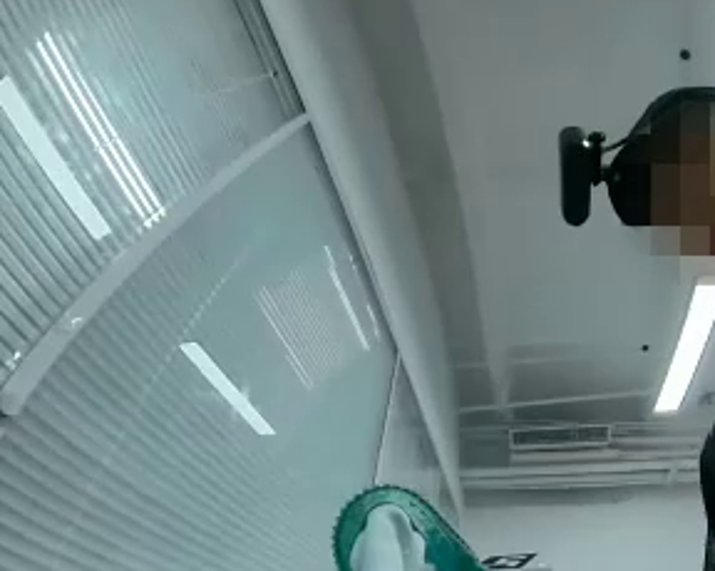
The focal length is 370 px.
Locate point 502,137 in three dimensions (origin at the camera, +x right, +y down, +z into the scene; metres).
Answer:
(0.801, -0.878, 2.127)

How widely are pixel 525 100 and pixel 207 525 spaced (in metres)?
2.366

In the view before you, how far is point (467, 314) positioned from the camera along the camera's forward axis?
2.722m

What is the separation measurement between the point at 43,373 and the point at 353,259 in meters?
1.175

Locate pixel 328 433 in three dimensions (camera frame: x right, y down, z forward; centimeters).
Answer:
(-8.9, 42.6, 103.6)

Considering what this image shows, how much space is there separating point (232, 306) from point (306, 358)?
0.307m

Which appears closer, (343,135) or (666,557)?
(343,135)

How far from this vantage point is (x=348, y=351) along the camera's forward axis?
127.6cm

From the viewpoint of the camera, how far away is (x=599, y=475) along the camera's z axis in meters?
2.592

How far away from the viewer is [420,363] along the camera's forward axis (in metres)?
2.087

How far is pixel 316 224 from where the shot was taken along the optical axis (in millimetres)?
1234

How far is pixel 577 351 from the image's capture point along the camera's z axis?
2622 mm

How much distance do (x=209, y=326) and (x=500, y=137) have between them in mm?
2016

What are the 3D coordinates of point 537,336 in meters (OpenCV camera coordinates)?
(1.354, 0.329, 2.654)

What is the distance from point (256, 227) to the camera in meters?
0.924

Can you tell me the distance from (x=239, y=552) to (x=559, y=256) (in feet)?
8.098

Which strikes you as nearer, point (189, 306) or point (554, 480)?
point (189, 306)

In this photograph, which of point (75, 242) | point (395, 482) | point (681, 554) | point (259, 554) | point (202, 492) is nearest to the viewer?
point (75, 242)

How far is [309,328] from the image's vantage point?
1058 mm

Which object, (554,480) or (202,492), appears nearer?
(202,492)

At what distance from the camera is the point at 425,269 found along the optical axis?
8.558 feet

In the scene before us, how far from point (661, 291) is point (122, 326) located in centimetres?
298.5

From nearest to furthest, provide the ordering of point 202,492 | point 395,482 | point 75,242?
point 75,242 → point 202,492 → point 395,482
